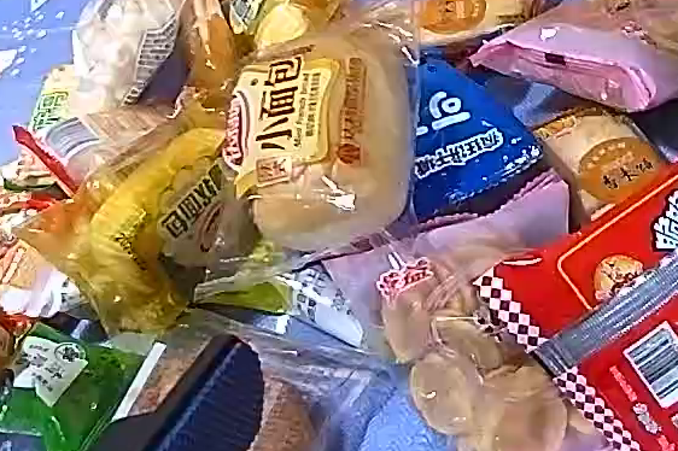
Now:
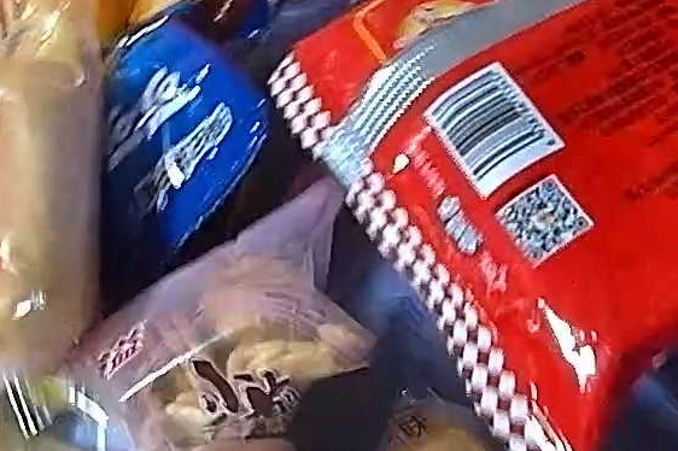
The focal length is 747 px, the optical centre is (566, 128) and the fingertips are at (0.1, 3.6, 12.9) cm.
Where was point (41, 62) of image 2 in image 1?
[395, 47]
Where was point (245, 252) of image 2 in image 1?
[507, 216]
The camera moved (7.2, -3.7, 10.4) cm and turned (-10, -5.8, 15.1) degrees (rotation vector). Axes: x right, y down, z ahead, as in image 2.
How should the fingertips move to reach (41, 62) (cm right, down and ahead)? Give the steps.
Same point in image 1: (395, 47)
Lens distortion: too large to triangulate
Depth ≈ 13.9 cm
Right of the camera ≈ -12.0 cm
Down from the camera ≈ -1.5 cm
From the fingertips = (right, down, depth) - fingertips = (-12.0, -1.5, 13.9) - (0.1, 3.6, 12.9) = (-12.1, -5.1, 1.0) cm
Is that point where the fingertips would close? no
